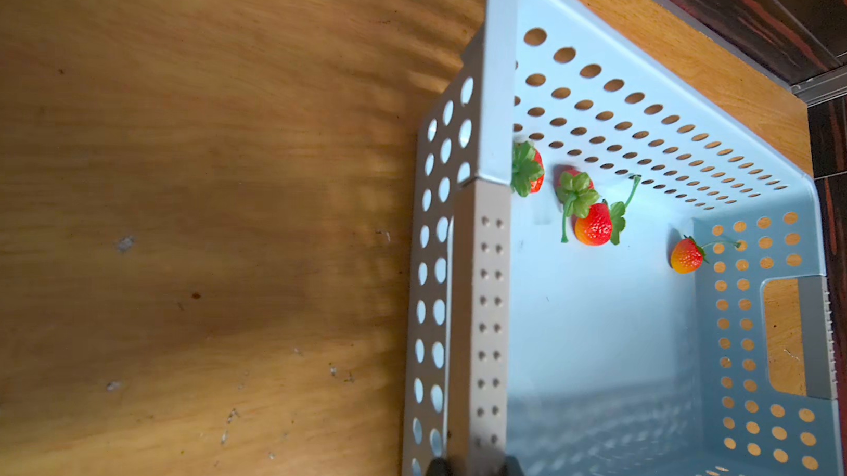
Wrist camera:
With respect to the gripper tips, the lateral displacement of the light blue basket at pixel (659, 138) is 11.0 cm right.
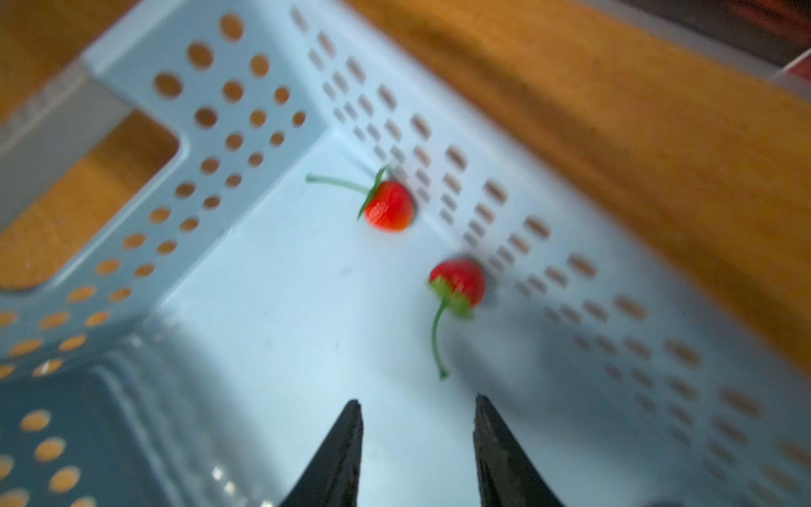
With respect to the gripper tips, the lateral displacement of the blue basket at pixel (262, 307) is 7.9 cm left.
